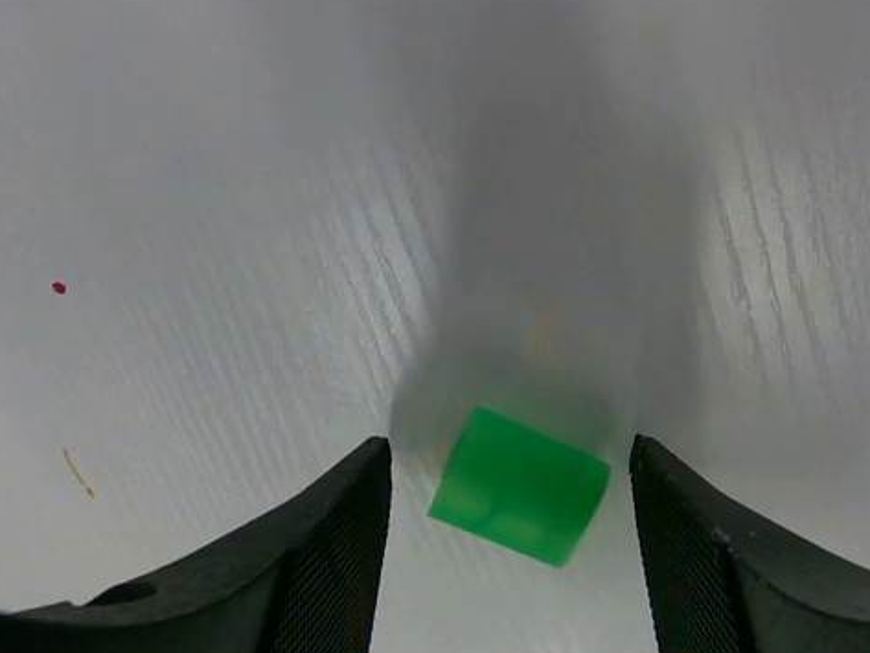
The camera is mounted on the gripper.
- gripper aperture needed for the green cap? Round it. Write numbers in words.
- three centimetres
